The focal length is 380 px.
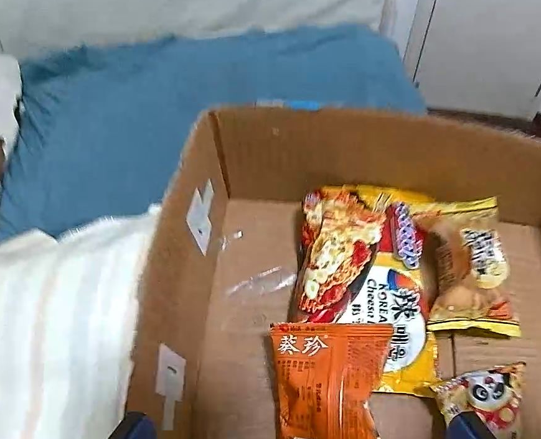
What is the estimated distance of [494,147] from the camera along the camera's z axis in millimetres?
218

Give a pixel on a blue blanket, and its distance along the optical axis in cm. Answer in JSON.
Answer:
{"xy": [185, 95], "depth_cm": 84.2}

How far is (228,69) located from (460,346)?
846 millimetres

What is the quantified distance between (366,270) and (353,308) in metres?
0.026

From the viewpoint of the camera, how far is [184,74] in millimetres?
895

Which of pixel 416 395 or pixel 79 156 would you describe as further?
pixel 79 156

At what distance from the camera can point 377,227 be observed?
23.8cm

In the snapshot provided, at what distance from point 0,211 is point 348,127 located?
78.0cm

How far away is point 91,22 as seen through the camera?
0.993 m

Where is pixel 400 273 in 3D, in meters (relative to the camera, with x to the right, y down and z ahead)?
(0.077, 0.031, 0.217)

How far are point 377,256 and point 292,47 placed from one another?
84.3 centimetres

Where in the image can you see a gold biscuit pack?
(474,268)

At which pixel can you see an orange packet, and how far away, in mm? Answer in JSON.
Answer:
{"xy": [327, 405], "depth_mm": 177}

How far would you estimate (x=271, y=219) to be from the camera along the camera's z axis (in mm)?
277

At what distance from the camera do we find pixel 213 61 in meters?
0.919

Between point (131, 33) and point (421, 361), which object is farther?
point (131, 33)

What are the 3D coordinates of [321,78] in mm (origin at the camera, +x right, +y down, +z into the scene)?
(107, -324, 824)

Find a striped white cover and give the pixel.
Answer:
[5,355]

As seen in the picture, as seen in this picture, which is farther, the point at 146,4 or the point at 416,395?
the point at 146,4

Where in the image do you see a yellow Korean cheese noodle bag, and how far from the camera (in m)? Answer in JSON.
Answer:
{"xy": [378, 292], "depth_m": 0.211}

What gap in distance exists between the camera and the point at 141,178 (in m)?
0.697

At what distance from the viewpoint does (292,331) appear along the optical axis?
0.200 meters

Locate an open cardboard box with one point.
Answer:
(185, 280)
